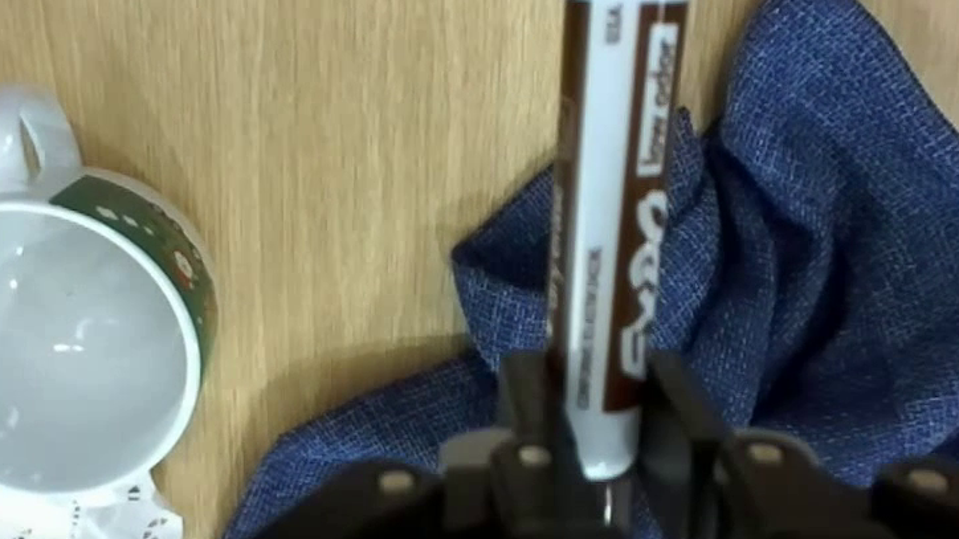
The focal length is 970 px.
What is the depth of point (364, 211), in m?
0.422
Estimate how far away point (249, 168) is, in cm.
41.4
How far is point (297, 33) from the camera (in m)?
0.392
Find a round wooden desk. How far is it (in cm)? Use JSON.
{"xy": [313, 1], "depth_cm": 38.7}
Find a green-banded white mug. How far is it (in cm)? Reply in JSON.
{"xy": [37, 331], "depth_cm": 42.7}
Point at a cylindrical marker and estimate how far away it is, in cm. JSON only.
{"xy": [623, 176], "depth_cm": 14.2}
